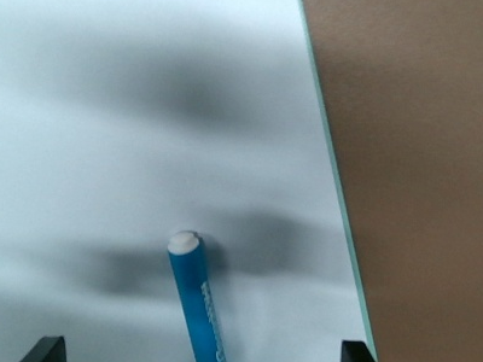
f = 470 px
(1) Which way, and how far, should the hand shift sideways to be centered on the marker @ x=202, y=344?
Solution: Left by 7mm
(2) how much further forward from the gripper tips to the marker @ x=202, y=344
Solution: About 66mm
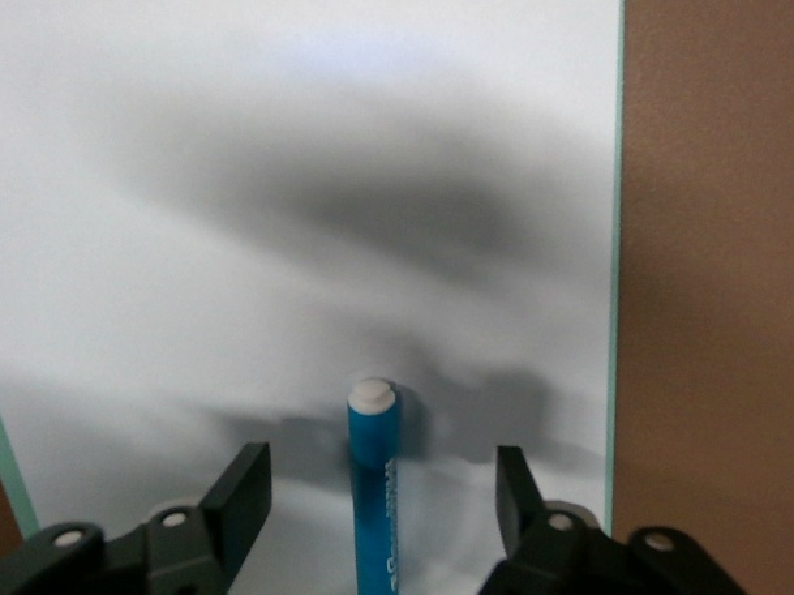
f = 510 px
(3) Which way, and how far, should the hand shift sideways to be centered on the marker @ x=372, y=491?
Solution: Left by 5mm
